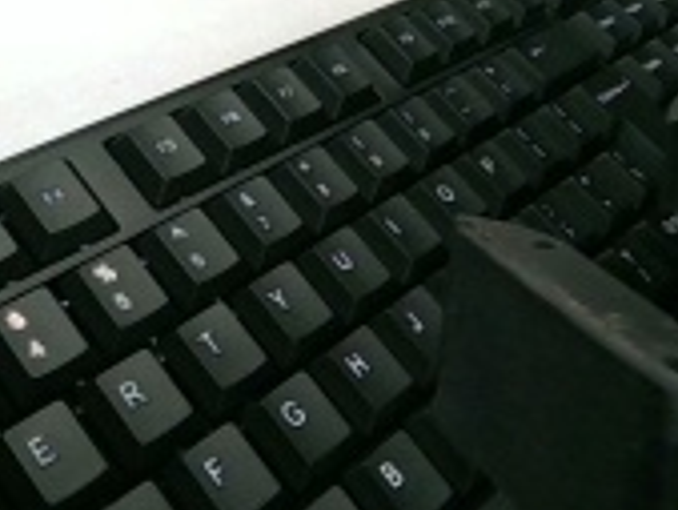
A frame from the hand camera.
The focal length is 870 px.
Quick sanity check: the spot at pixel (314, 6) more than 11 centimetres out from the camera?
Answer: yes
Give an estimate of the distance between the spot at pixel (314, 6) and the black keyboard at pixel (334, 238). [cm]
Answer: 10.9
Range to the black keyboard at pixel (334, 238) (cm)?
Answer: 18.7
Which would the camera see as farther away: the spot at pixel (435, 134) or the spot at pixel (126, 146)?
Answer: spot at pixel (435, 134)
